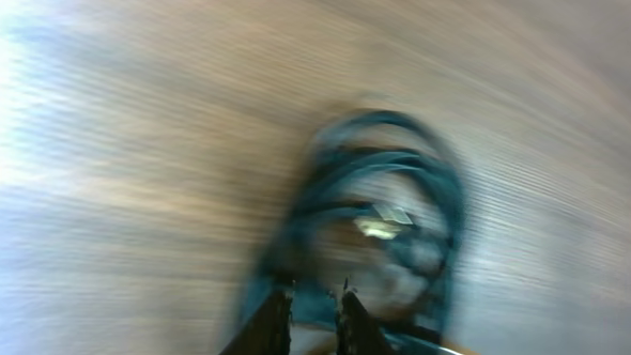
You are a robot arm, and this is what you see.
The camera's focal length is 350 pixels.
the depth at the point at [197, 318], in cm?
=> 13.9 centimetres
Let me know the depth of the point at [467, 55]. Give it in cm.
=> 18.7 centimetres
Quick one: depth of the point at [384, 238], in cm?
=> 17.4 centimetres
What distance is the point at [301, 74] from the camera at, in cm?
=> 14.7 centimetres
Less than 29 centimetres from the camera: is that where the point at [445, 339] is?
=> yes
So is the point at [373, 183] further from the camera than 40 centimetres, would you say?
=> no
